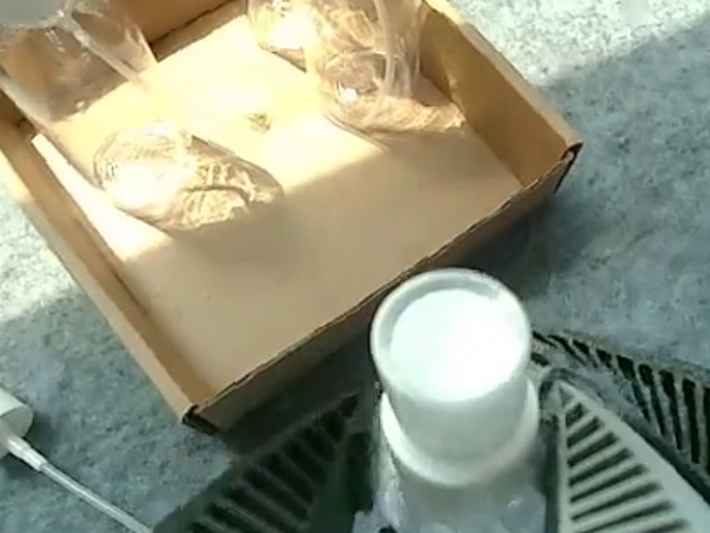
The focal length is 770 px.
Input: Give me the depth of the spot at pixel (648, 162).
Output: 0.279 m.
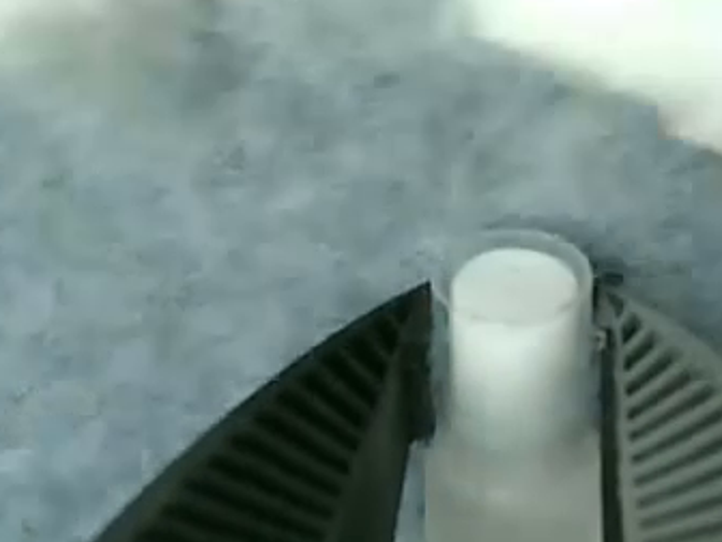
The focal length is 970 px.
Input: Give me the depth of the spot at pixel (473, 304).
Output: 0.112 m.
